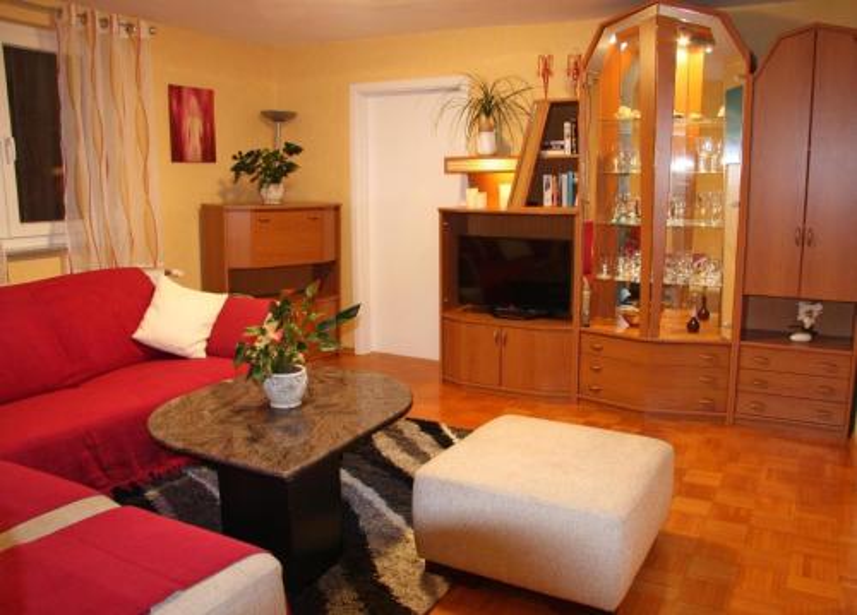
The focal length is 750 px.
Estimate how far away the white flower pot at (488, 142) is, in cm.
484.0
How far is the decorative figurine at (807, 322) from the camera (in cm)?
410.9
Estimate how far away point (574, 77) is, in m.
4.689
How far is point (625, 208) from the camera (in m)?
4.373
